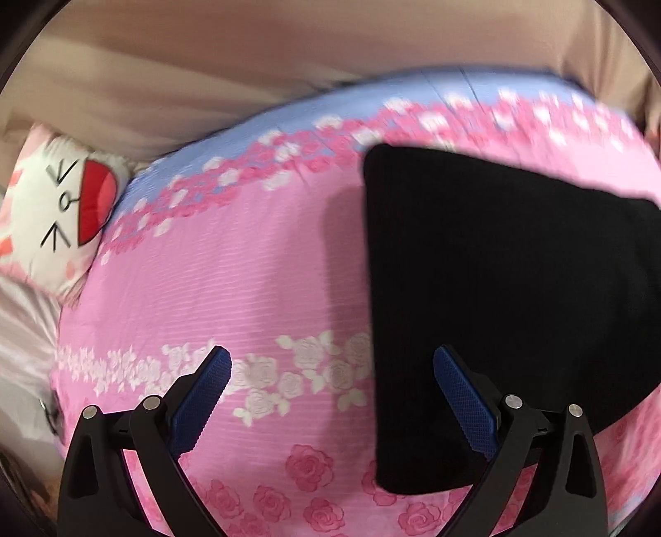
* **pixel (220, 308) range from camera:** 8.9 inches
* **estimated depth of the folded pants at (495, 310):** 5.4 inches
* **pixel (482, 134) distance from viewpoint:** 9.3 inches
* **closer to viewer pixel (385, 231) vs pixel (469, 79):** Pixel (385, 231)
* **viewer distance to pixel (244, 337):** 8.1 inches
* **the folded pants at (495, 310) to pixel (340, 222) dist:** 6.0 inches
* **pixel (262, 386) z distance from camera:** 7.3 inches
